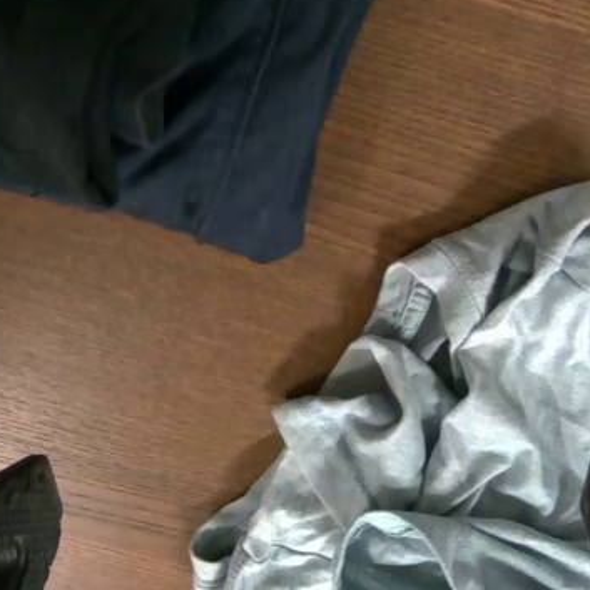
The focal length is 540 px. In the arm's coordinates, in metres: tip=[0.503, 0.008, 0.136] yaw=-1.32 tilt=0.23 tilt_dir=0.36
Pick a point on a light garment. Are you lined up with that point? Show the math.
Light garment: pixel (537, 355)
Spot straight below the gripper: (332, 294)
Error right in the image ≈ 0.089 m
Error up in the image ≈ -0.026 m
Image right, in the arm's axes = (cos(yaw), sin(yaw)) = (cos(-1.32), sin(-1.32)) = (0.248, -0.969)
Image up, in the arm's axes = (-sin(yaw), cos(yaw)) = (0.969, 0.248)
Move = error right × image right + error up × image up = 0.089 × (0.248, -0.969) + (-0.026) × (0.969, 0.248) = (-0.003, -0.093) m
New position = tip + move = (0.503, 0.008) + (-0.003, -0.093) = (0.500, -0.085) m
Length of the move = √((-0.003)² + (-0.093)²) = 0.093 m
Lined up (within 0.02 m)? 0.093 ≥ 0.02, so no
